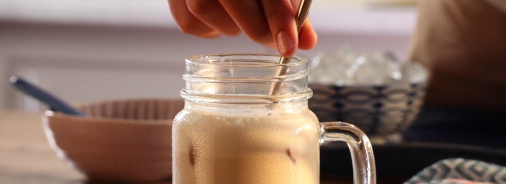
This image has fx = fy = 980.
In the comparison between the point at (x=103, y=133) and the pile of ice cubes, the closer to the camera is the point at (x=103, y=133).
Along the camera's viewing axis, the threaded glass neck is 58 centimetres out.
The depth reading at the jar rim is 61 centimetres.
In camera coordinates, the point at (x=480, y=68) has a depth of 111 centimetres.
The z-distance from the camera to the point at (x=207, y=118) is 58 centimetres.
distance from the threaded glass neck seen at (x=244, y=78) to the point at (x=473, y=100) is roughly 60 centimetres
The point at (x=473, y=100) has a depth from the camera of 112 centimetres.
